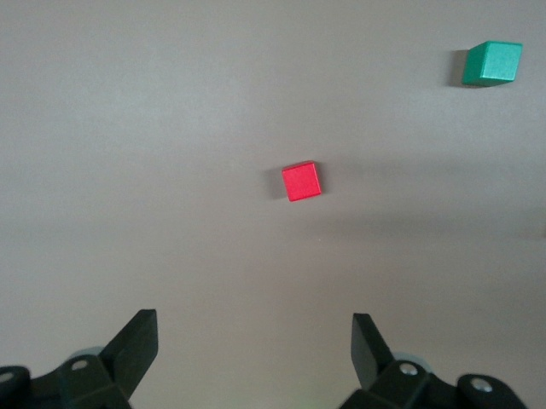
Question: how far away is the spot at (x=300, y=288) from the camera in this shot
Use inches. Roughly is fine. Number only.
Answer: 23

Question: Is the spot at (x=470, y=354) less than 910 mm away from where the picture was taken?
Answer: Yes.

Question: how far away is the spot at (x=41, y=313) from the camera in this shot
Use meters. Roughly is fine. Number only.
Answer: 0.61

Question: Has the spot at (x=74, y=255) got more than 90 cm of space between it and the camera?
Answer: No.

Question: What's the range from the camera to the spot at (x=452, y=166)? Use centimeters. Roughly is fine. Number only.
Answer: 53

